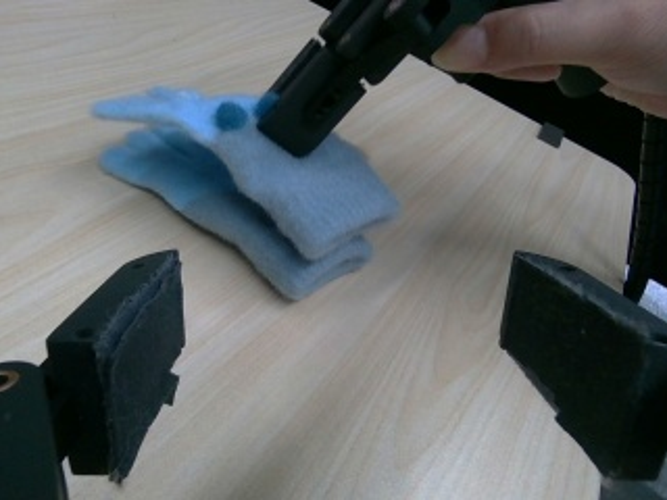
Find the top glove. Give the pixel, then the depth in centimetres.
Answer:
(301, 192), 17.5cm
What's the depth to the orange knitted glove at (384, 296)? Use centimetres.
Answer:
I can't answer that: there isn't an orange knitted glove in the photo.
